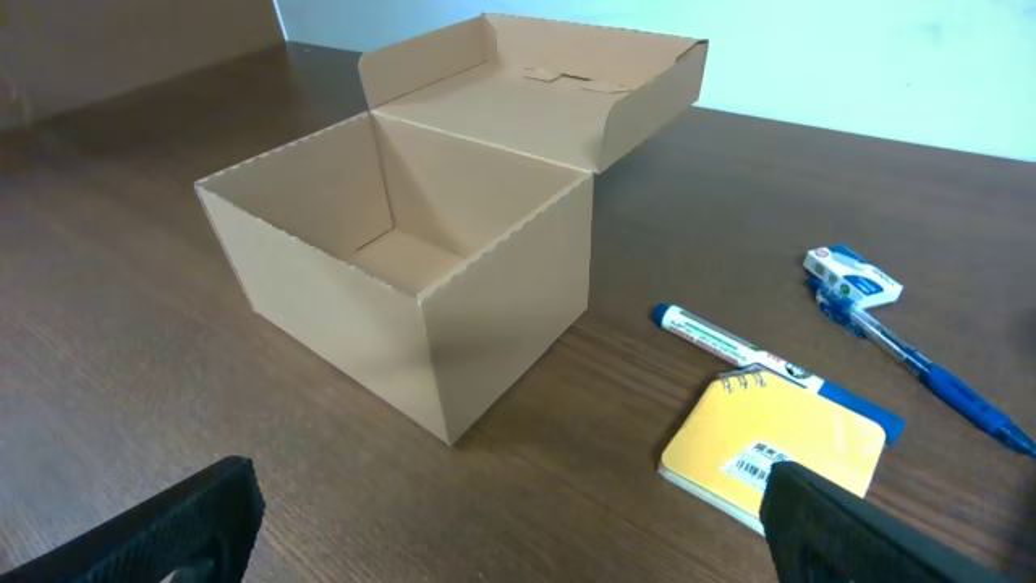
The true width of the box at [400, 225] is 30.9 centimeters.
